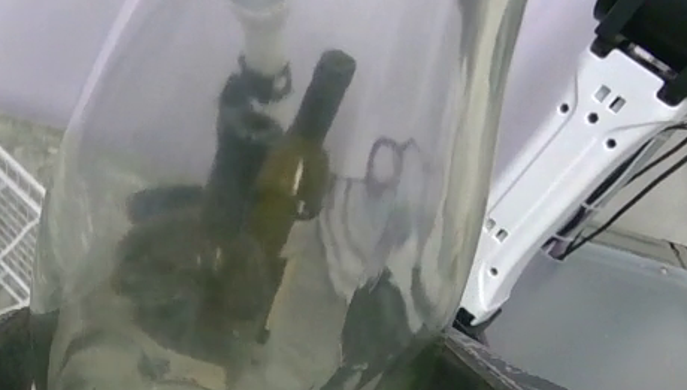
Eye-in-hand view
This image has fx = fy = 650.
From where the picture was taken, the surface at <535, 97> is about 0.739 metres away.
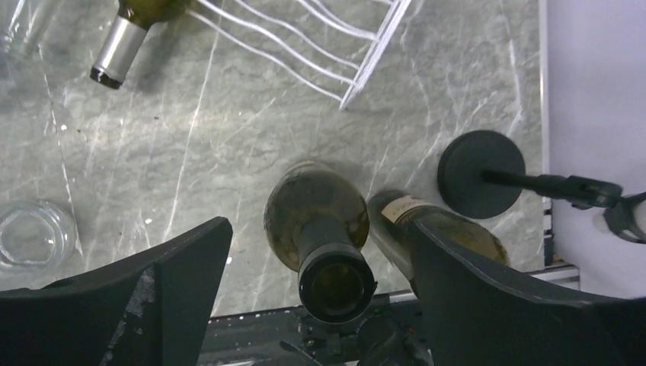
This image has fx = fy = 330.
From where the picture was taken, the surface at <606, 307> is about 0.043 metres away.
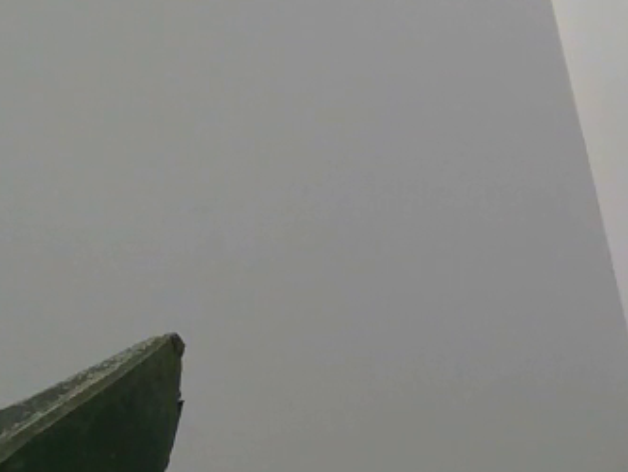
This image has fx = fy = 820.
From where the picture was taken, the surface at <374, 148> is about 0.755 metres away.
